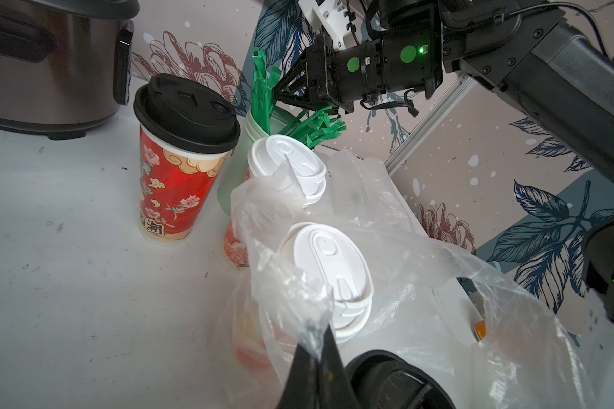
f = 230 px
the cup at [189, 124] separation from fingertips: 175 mm
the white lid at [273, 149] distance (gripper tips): 169 mm
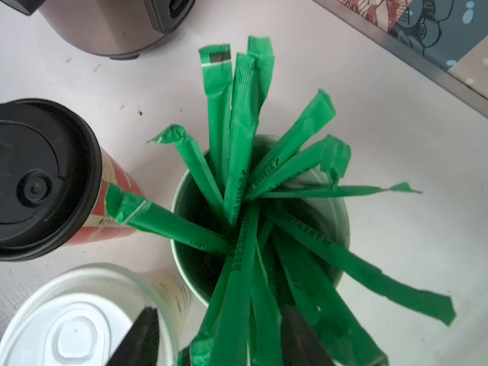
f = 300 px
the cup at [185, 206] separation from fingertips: 97 mm
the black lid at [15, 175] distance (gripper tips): 131 mm
